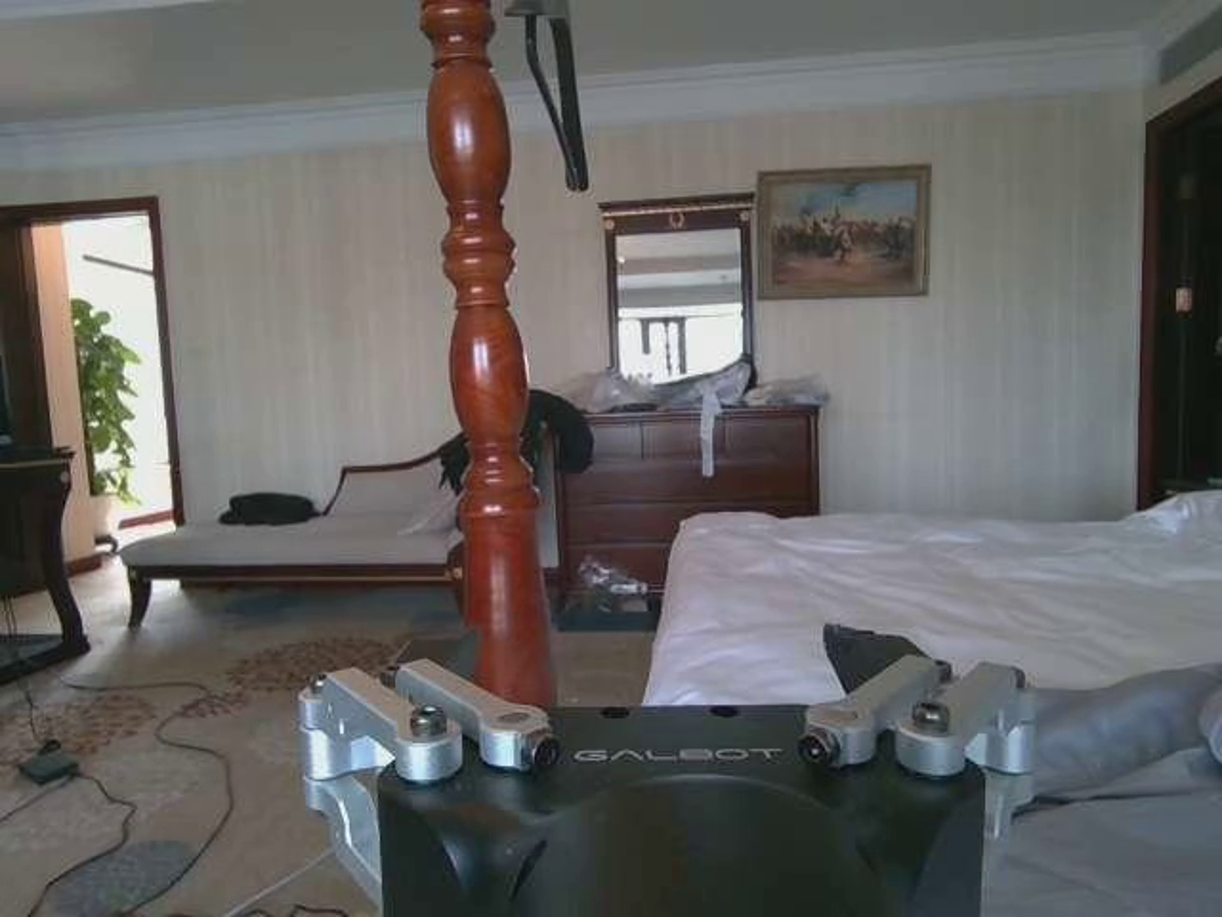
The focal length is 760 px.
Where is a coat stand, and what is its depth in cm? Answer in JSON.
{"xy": [487, 383], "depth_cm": 74.5}
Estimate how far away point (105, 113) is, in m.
3.861
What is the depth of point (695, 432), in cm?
331.3
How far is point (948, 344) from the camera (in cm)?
364.9
